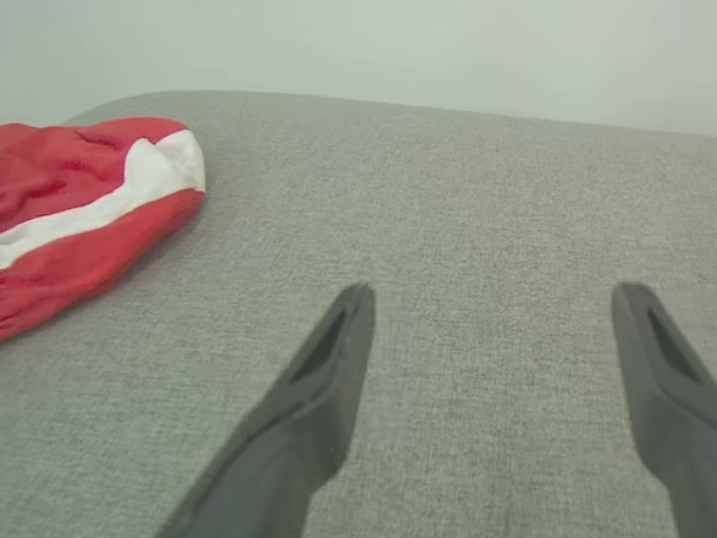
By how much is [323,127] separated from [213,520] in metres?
0.354

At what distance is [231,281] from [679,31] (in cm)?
48.5

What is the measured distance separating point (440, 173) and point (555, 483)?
200 mm

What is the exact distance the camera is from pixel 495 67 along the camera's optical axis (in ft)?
1.885

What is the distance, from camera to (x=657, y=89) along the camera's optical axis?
1.783ft

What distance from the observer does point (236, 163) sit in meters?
0.359

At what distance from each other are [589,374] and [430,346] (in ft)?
0.199

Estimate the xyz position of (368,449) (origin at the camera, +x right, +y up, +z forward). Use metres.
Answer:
(0.004, -0.059, 0.194)

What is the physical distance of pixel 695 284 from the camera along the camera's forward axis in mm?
239

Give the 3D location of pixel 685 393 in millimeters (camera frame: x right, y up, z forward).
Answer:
(43, -17, 71)

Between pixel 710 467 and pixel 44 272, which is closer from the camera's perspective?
pixel 710 467

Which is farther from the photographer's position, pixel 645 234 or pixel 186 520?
pixel 645 234

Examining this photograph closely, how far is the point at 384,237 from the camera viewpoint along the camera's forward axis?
28.2 centimetres

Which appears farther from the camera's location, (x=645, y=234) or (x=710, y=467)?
(x=645, y=234)

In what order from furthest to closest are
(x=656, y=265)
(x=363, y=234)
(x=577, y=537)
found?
(x=363, y=234)
(x=656, y=265)
(x=577, y=537)

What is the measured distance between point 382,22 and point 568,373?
46.7 cm

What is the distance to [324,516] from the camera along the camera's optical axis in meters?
0.180

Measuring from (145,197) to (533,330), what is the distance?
175 mm

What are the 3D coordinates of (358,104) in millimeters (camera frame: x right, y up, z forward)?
(2, 120, 443)

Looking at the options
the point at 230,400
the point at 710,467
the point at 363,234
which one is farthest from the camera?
the point at 363,234

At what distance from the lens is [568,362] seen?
211mm

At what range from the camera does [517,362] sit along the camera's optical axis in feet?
0.703

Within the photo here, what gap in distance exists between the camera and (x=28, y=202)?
291 mm
